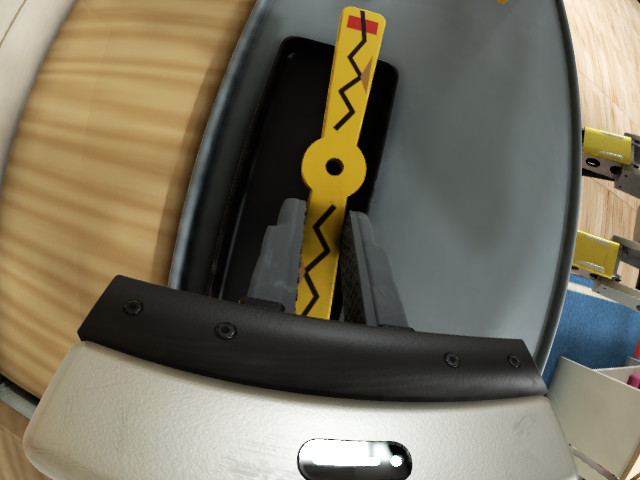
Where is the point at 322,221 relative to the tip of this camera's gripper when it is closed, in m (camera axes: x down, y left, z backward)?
(0.000, 0.000, 0.004)

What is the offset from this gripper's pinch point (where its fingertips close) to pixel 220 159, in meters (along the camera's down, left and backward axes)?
(-0.047, 0.070, -0.049)

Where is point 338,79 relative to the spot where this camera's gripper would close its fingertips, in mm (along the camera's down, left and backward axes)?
(-76, -8, 4)

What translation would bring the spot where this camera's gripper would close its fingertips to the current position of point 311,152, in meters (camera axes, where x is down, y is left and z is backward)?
(-0.034, 0.006, 0.005)

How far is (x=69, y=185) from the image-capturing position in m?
0.195

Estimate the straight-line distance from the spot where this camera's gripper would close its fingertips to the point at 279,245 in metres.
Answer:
0.048

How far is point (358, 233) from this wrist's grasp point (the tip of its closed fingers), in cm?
2.7

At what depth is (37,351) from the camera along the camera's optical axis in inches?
7.53

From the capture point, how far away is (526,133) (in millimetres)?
230

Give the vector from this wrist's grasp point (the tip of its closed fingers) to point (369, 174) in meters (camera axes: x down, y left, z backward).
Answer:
(-0.035, -0.031, -0.048)

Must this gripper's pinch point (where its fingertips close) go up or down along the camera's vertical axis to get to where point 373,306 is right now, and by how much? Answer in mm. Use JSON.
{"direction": "down", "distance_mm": 29}

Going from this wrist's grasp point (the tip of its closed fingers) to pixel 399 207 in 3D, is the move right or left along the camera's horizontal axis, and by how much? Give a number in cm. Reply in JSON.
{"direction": "right", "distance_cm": 5.6}

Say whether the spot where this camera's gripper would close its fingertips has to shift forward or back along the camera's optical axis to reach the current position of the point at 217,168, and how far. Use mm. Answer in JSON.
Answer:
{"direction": "forward", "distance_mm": 49}

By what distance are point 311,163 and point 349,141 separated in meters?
0.023

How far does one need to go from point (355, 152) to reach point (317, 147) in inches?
0.76

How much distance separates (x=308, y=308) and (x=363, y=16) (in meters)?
0.168

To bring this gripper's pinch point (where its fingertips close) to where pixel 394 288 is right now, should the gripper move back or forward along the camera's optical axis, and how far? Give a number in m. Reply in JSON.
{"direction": "back", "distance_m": 0.050}

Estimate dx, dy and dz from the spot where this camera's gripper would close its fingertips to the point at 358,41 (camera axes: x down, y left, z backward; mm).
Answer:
(-103, -20, 3)

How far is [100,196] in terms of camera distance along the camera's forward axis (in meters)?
0.199

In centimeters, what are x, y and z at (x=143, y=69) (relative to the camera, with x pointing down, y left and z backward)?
(-14.1, 14.6, -20.0)
